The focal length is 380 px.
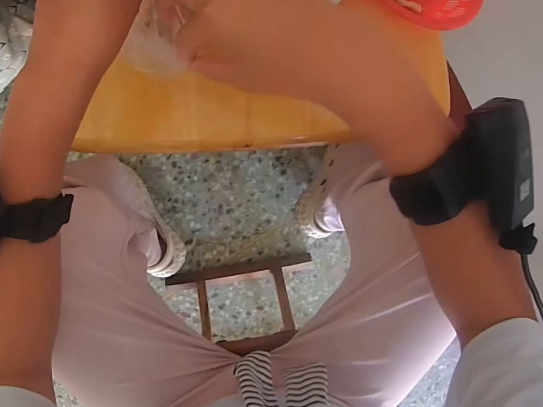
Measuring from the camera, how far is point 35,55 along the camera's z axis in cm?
18.2

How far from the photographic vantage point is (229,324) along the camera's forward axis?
2.779 ft

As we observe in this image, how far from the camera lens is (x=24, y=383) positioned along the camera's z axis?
0.199 meters

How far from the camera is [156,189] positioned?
78.7 cm

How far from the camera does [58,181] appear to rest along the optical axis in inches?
8.30

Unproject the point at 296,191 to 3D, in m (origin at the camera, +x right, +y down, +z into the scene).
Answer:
(0.054, -0.025, 0.829)

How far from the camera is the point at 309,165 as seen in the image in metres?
0.833

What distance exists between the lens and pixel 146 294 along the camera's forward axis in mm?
380

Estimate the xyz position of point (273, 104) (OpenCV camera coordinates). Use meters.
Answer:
(0.003, -0.095, 0.359)

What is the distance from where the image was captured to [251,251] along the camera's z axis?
2.714 feet

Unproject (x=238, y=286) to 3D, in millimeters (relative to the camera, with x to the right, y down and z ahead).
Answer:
(-72, 187, 841)

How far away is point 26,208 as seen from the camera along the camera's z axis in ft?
0.603
